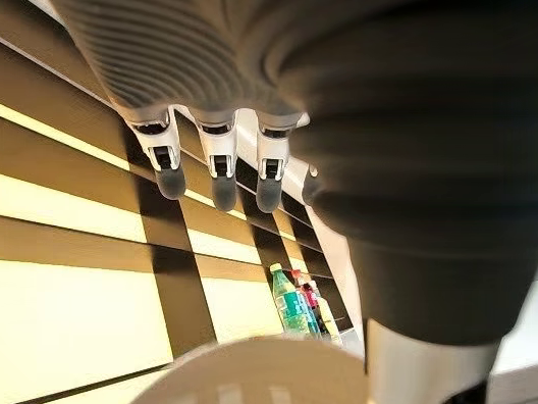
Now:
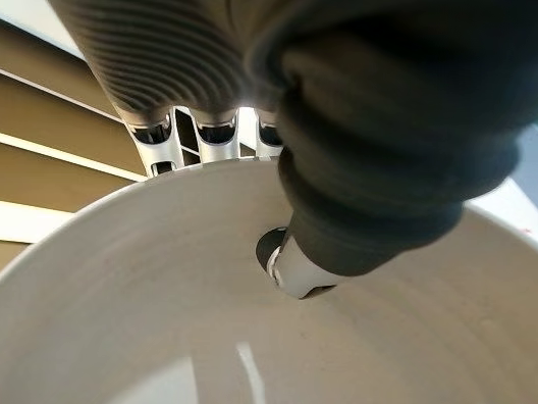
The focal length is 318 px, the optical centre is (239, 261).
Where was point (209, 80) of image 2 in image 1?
on the gripper
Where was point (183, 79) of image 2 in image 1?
on the gripper
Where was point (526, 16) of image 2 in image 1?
on the gripper
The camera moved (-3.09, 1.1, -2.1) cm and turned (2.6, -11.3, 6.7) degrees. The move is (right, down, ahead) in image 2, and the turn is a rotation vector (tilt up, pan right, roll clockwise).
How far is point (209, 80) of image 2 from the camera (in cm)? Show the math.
Same point in image 1: it moves with the camera, so can't triangulate
Estimated depth ≈ 6.7 cm
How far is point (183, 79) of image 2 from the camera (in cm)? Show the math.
Same point in image 1: it moves with the camera, so can't triangulate
Estimated depth ≈ 6.8 cm
